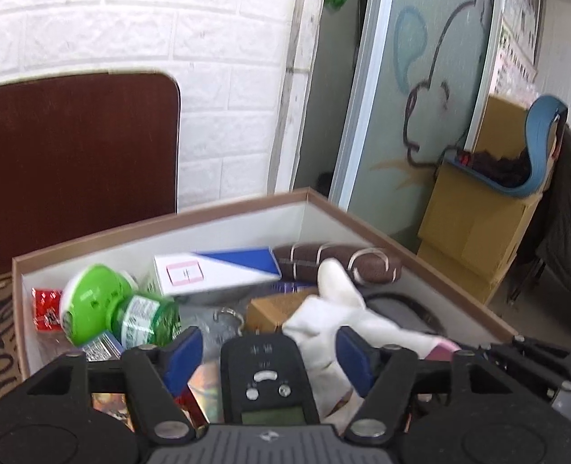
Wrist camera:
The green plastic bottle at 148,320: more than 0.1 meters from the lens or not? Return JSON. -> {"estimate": true}
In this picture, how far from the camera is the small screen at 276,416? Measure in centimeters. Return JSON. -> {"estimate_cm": 15.0}
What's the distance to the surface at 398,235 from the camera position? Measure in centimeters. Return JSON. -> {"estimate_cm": 104.9}
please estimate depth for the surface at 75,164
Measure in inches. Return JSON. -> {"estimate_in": 12.6}
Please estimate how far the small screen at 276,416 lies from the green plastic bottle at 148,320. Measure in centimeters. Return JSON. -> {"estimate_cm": 9.5}
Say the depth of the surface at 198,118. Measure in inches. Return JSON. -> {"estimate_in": 17.9}
